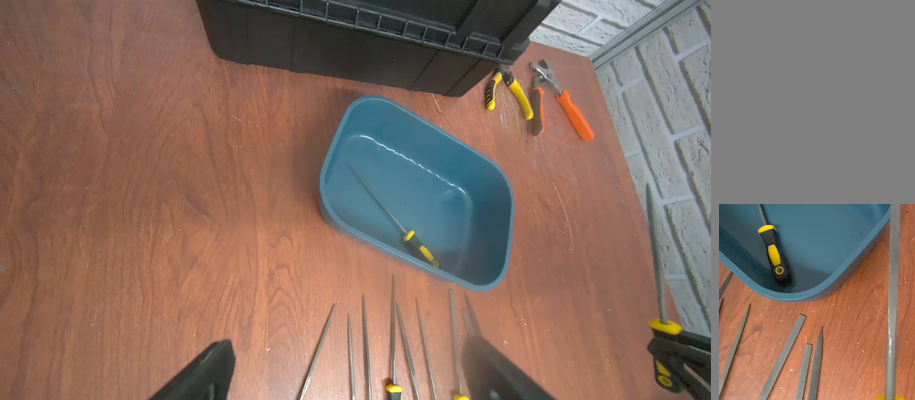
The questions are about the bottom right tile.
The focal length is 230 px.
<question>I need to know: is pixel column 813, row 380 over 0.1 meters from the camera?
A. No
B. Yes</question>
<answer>B</answer>
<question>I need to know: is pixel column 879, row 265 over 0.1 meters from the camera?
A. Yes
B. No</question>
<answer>A</answer>
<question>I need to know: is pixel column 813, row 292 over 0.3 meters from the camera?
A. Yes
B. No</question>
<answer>B</answer>
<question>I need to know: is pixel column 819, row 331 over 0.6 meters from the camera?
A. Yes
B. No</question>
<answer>B</answer>
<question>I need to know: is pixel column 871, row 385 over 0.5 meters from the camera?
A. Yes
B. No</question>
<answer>B</answer>
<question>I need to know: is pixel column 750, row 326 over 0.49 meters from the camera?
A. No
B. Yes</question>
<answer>A</answer>
